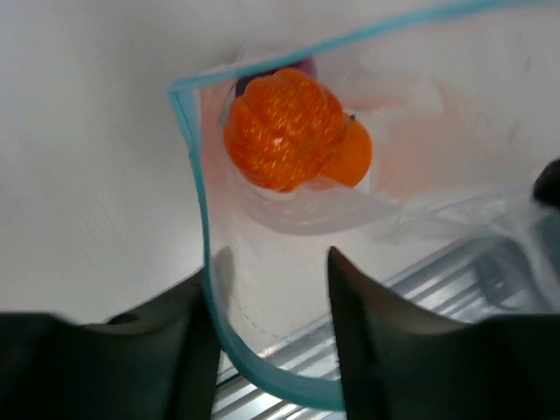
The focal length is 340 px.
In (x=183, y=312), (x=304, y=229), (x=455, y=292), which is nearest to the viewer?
(x=183, y=312)

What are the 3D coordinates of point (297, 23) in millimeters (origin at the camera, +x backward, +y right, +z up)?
(-346, 14, 193)

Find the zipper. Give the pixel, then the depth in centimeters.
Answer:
(198, 188), 33.6 centimeters

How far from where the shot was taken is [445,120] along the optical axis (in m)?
0.415

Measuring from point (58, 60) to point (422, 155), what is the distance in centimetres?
38.5

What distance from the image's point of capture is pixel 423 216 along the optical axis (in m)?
0.421

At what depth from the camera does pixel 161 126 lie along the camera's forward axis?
32.0cm

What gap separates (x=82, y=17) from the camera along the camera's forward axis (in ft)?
0.955

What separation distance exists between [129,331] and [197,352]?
1.19 inches

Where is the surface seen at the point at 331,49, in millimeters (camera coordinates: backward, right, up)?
(-360, 51, 173)

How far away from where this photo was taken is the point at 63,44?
0.949ft

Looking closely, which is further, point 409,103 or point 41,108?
point 409,103

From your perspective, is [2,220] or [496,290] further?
[496,290]

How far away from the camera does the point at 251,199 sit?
0.350 m

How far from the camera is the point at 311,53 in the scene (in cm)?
35.4

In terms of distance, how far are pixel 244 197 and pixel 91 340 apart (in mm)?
306

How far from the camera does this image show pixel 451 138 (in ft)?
1.380

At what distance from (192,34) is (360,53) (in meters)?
0.177
